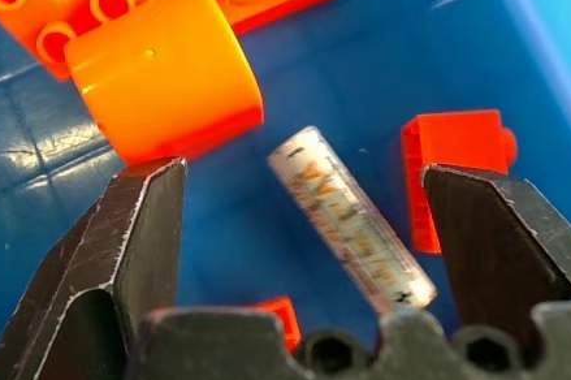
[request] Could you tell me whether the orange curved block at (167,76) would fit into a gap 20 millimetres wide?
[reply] No
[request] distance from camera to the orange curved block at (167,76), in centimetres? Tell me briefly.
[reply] In camera coordinates, the orange curved block at (167,76) has a depth of 9.8 centimetres.
